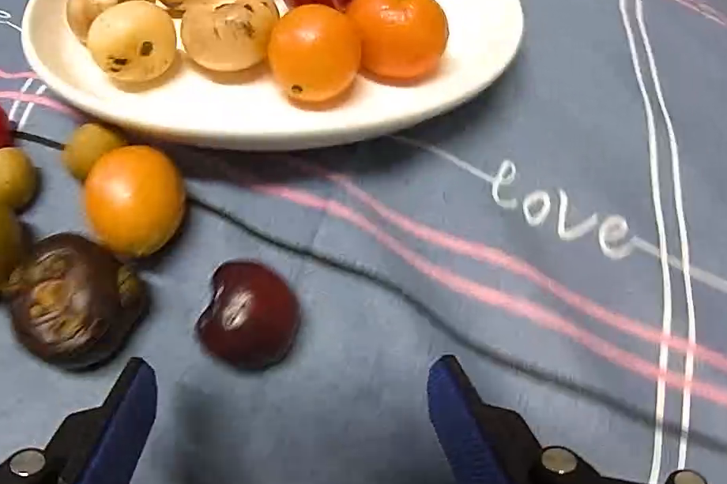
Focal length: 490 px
To bring the white oval plate @ <479, 58> to the dark wrinkled fruit @ <250, 317>, should the robot move it toward the left or the right side of the image?
A) left B) right
A)
To drag the white oval plate @ <479, 58> across to the dark wrinkled fruit @ <250, 317>, does it go up or down in the image?
A) up B) down
B)
Is the dark wrinkled fruit @ <250, 317> broader than 1 cm?
A) No B) Yes
B)
